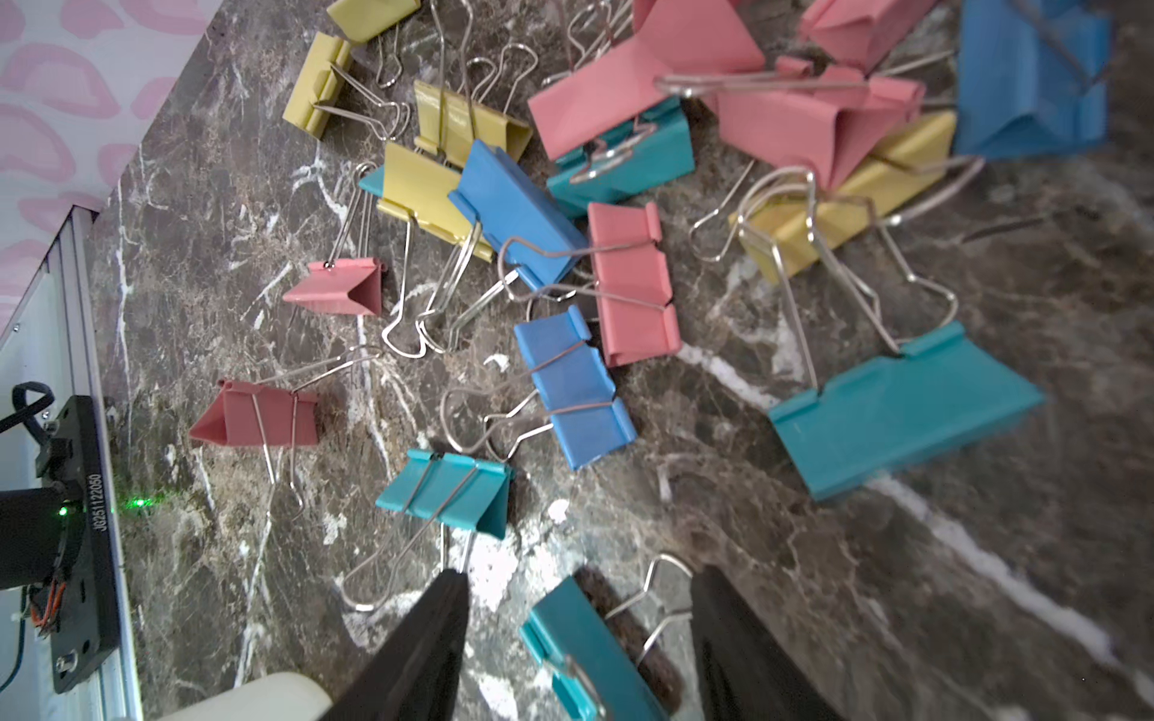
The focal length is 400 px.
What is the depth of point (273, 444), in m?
0.186
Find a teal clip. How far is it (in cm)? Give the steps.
Pixel: (463, 484)
Endpoints: (440, 520), (457, 455)
Size in pixels = sqrt((457 - 440)^2 + (520 - 455)^2) = 67 px
Actual size: about 2.7 cm
Distance from the camera = focal length * actual size / size in pixels = 400 * 2.7 / 67 = 16.1 cm
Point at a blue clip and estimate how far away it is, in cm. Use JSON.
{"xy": [1028, 103], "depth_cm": 9.5}
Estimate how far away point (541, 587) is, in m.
0.150
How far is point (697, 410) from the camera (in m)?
0.135
